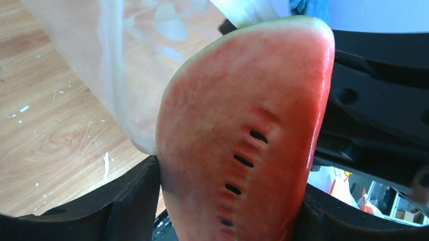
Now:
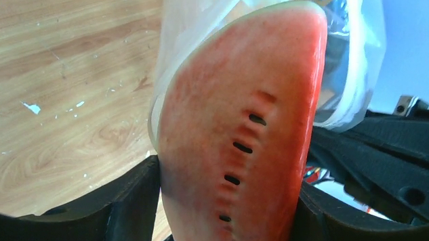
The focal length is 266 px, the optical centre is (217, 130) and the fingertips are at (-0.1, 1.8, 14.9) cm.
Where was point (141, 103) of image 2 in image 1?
[94, 103]
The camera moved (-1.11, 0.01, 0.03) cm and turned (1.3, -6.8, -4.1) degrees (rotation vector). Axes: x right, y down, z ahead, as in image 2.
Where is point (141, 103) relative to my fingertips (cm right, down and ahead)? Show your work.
In image 1: (94, 103)
Lens distortion: small
With the camera's turn undone = (94, 103) rotated by (-1.3, 6.8, 4.1) degrees = (133, 103)
Shift in x = 133 - 141 = -8 px, too small to triangulate
Depth ≈ 32.3 cm
Right of the camera = (x - centre x) × depth / focal length = (141 - 217) × 32.3 / 266 = -9.2 cm
Down from the camera = (y - centre y) × depth / focal length = (103 - 130) × 32.3 / 266 = -3.3 cm
From the fingertips = (right, down, depth) - fingertips = (-9.2, -3.3, 32.3) - (-0.1, 1.8, 14.9) = (-9.1, -5.1, 17.4) cm
Is that point where the fingertips would close? no
